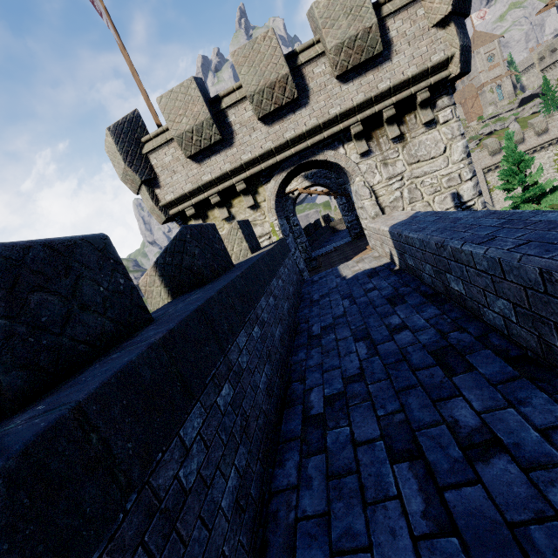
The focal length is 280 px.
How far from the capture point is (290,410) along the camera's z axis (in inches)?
132

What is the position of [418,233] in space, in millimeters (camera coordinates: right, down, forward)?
(2292, -754, 4598)

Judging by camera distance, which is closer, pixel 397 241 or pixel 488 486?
pixel 488 486

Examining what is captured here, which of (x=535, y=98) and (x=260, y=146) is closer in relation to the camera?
(x=260, y=146)

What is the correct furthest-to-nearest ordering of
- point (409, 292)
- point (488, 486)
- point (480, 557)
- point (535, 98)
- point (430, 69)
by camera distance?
point (535, 98) → point (430, 69) → point (409, 292) → point (488, 486) → point (480, 557)

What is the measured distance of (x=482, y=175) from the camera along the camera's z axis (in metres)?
40.8

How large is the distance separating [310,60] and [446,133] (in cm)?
462

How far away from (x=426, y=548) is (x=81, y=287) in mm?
2939

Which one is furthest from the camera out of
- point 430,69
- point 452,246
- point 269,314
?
point 430,69

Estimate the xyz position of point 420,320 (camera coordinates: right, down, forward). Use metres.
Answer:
(2.05, 0.60, 4.04)

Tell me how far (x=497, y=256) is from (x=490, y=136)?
87.9 metres

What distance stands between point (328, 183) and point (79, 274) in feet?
52.9

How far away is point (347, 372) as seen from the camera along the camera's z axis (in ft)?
11.8

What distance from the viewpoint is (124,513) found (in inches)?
50.0

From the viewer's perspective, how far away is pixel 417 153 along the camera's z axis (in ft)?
28.6

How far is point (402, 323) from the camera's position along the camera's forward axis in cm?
420

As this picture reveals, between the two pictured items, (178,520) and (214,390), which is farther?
(214,390)

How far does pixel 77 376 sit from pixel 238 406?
1310 millimetres

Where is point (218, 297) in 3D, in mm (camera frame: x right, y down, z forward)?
(-655, 202, 3014)

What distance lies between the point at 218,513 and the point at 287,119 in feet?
30.4

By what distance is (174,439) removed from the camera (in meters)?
1.71

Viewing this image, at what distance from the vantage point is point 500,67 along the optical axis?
231 ft

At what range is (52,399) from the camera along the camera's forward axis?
58.3 inches
